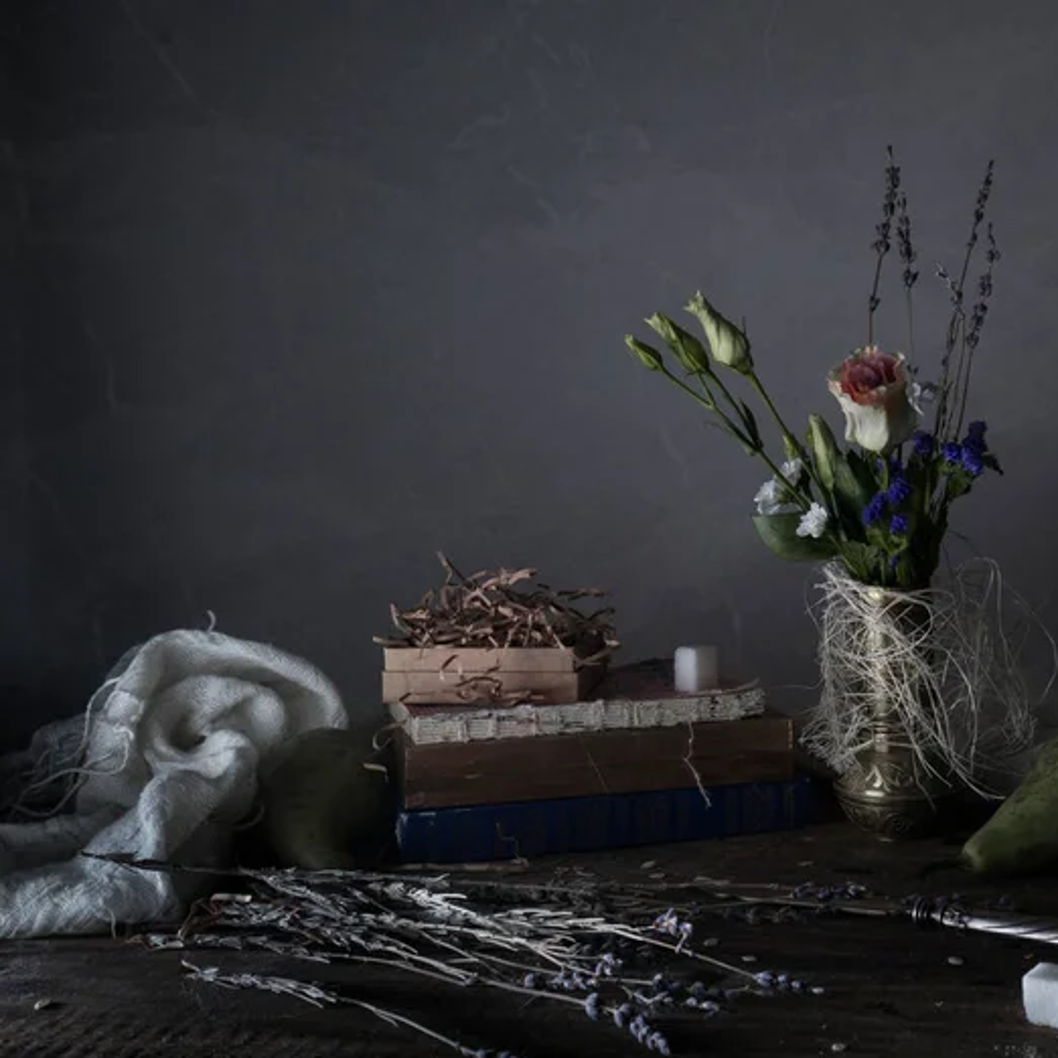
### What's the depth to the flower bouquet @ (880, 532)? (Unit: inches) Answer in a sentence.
The camera sees the flower bouquet @ (880, 532) at a depth of 41.9 in.

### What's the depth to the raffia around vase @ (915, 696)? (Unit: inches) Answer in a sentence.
The camera sees the raffia around vase @ (915, 696) at a depth of 42.2 in.

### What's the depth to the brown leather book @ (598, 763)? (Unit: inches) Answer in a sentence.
The camera sees the brown leather book @ (598, 763) at a depth of 42.1 in.

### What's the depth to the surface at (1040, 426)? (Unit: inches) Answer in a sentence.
The camera sees the surface at (1040, 426) at a depth of 56.2 in.

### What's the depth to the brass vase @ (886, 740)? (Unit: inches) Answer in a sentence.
The camera sees the brass vase @ (886, 740) at a depth of 42.6 in.

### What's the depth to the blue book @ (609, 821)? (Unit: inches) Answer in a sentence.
The camera sees the blue book @ (609, 821) at a depth of 42.2 in.

